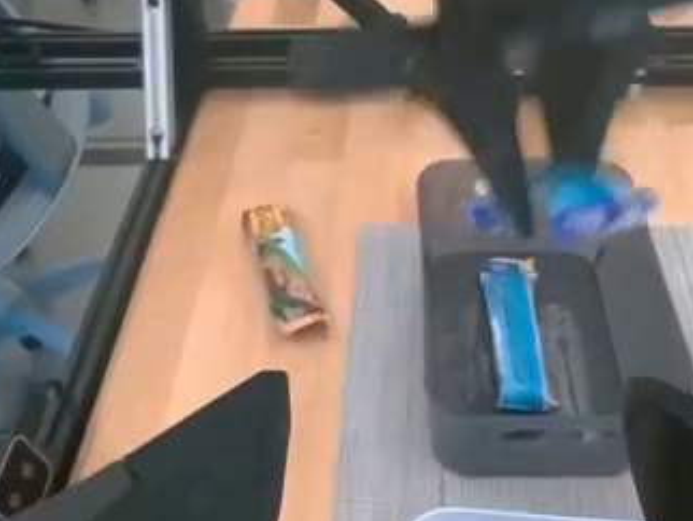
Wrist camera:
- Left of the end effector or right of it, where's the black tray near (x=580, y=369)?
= right
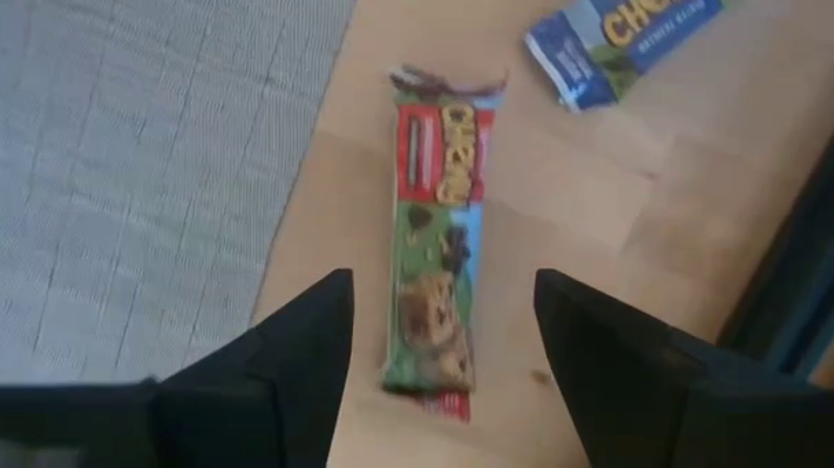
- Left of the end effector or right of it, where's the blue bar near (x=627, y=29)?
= right
